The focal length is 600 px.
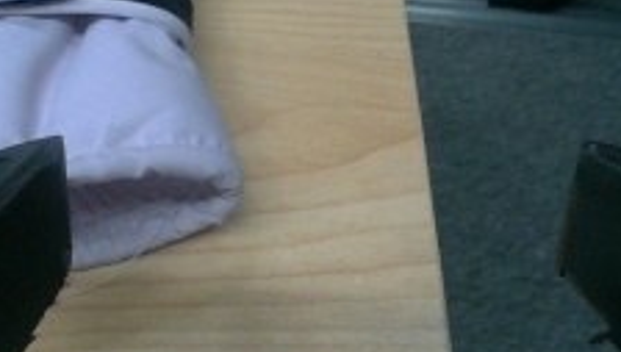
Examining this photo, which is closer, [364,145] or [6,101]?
[6,101]

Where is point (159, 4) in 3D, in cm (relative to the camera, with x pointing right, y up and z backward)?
(-3.9, 4.5, -15.2)

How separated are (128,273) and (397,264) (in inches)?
2.43

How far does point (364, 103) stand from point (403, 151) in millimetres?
20

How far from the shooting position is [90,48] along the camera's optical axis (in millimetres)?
137

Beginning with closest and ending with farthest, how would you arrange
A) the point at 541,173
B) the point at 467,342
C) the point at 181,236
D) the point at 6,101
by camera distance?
the point at 6,101, the point at 181,236, the point at 467,342, the point at 541,173

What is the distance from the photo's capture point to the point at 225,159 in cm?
12.6

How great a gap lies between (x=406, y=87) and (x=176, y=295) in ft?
0.305

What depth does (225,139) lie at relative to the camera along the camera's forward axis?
0.130 m

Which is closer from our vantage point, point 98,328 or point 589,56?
point 98,328

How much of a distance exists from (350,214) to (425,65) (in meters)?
1.029

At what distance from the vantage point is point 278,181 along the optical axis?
0.156 meters

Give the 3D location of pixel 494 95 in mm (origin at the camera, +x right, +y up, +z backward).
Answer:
(323, 144, -1095)

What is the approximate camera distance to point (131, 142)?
0.120 metres

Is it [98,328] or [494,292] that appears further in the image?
[494,292]

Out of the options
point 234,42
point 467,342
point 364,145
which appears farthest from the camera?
point 467,342

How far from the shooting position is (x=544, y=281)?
864 millimetres

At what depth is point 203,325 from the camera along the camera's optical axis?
0.130 meters

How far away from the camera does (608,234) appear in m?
0.087

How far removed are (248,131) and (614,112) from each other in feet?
3.530

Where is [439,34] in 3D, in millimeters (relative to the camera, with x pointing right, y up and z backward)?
(250, 279, -1198)

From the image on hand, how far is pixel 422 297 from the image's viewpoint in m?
0.138
